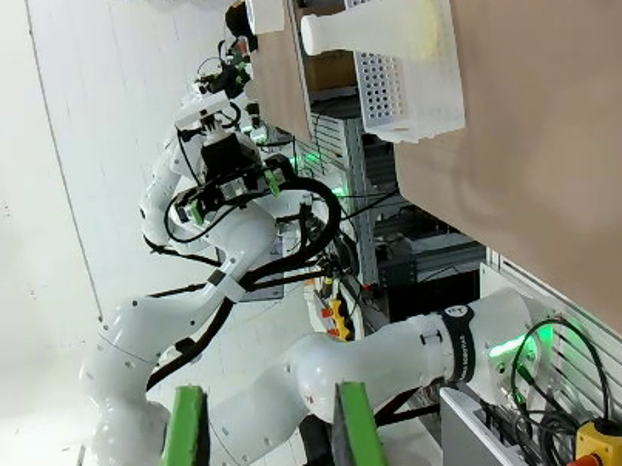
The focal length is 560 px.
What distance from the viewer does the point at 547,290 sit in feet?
2.636

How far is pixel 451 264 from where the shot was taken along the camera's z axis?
2121mm

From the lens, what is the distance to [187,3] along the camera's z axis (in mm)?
4018

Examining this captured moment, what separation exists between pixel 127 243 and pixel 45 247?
666 millimetres

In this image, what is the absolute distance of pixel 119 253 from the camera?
13.977ft

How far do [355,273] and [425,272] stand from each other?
0.275 m

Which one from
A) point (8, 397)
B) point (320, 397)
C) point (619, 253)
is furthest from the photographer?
point (8, 397)

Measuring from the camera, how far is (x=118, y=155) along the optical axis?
4.110m

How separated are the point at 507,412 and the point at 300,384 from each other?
39.4 cm

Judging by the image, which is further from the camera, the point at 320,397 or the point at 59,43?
the point at 59,43

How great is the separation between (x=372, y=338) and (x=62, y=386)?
376.5cm

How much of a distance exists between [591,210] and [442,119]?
0.842ft

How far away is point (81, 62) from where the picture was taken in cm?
387.1

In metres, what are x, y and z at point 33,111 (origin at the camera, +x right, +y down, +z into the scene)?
(-2.088, -0.957, 3.823)

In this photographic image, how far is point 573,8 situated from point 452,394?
32.05 inches

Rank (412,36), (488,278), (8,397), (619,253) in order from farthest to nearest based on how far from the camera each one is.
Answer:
(8,397)
(488,278)
(412,36)
(619,253)

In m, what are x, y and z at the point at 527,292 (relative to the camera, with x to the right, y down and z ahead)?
(0.353, 0.092, 0.860)

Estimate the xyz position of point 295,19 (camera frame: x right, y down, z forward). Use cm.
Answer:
(-3.5, -63.2, 157.3)

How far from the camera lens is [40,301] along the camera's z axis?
4124mm

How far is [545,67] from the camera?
0.501 m

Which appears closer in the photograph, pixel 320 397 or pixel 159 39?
pixel 320 397

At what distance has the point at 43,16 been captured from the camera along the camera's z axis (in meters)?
3.703

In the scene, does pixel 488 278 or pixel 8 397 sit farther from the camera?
pixel 8 397
